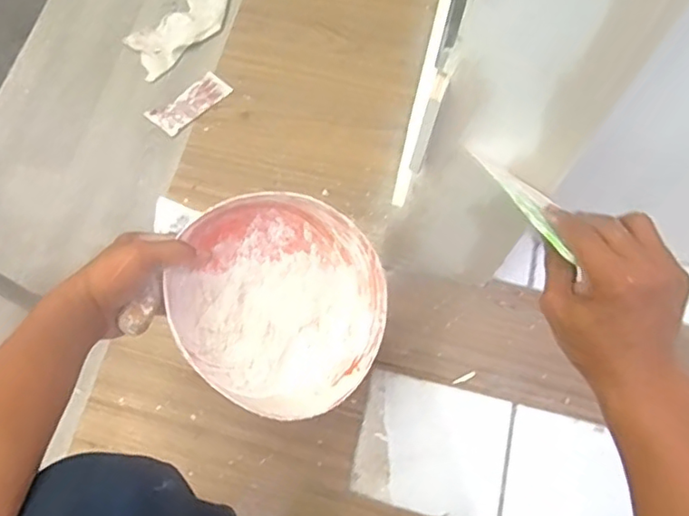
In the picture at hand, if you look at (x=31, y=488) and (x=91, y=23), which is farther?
(x=91, y=23)

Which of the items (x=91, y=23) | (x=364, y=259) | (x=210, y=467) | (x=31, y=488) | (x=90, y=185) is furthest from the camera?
(x=91, y=23)

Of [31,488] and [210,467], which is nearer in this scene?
[31,488]

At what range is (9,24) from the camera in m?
0.90

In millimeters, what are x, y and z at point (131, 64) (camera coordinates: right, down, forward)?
(-322, -293, 894)

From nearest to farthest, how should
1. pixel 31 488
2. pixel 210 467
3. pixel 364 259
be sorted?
pixel 31 488
pixel 364 259
pixel 210 467

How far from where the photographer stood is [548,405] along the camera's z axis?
736mm

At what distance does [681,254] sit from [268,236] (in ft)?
1.78

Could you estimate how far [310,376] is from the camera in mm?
598

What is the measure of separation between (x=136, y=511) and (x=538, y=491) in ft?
1.92

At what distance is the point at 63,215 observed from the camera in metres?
0.79

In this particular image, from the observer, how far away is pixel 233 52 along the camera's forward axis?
0.91 meters

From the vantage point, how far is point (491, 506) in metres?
0.69

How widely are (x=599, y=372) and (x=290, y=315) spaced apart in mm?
307

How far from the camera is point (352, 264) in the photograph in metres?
0.64

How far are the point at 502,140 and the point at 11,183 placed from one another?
26.79 inches

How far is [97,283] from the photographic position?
484 mm

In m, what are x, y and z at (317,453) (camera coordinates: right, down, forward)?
(-0.032, 0.233, 0.708)

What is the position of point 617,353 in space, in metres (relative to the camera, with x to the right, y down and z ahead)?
(0.177, 0.062, 0.393)

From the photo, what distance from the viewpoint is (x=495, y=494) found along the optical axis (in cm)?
70.0

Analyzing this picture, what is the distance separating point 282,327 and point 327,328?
50 mm

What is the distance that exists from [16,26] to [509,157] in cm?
80.5

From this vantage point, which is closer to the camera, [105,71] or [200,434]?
[200,434]
